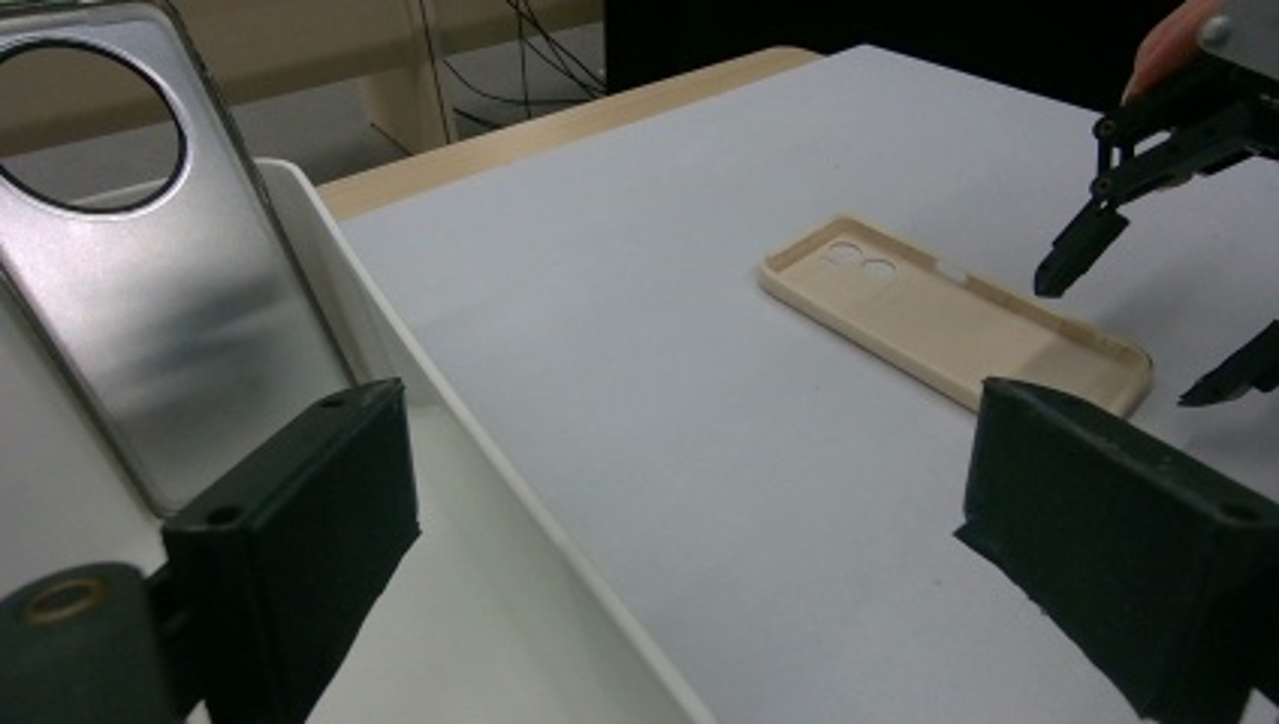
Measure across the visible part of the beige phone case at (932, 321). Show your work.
Physical span ≈ 17.2 cm
Opposite edges: (777, 251), (1128, 411)
Span in pixels = √((1128 - 777)² + (411 - 251)²) = 386 px
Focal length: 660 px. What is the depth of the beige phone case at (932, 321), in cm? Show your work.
Distance from the camera = focal length · physical span / span in pixels = 660 · 17.2 / 386 = 29.4 cm
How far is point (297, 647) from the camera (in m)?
0.07
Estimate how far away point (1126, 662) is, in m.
0.07
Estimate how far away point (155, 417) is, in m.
0.22
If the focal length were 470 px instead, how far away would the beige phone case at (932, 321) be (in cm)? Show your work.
Distance from the camera = focal length · physical span / span in pixels = 470 · 17.2 / 386 = 20.9 cm
